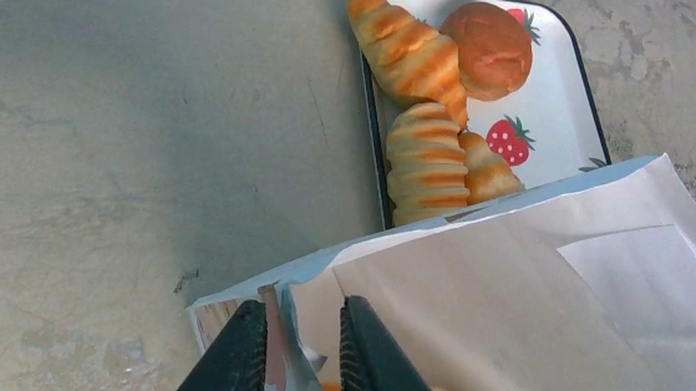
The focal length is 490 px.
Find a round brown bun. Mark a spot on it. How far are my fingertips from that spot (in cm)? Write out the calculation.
Where the fingertips would meet: pixel (302, 322), depth ≈ 9.5 cm
Round brown bun: pixel (494, 52), depth ≈ 43.5 cm
Ahead = object depth − fingertip depth = 43.5 − 9.5 = 34.0 cm
Right of the fingertips ≈ 17.5 cm
Down from the fingertips ≈ -12.4 cm
Total distance = √(ahead² + right² + down²) = √(34.0² + 17.5² + (-12.4)²) = 40.2 cm
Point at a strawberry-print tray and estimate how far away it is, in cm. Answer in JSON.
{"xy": [544, 128], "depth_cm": 48.9}
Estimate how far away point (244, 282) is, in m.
0.345
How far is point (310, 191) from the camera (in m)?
0.388
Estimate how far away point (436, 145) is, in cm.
37.5
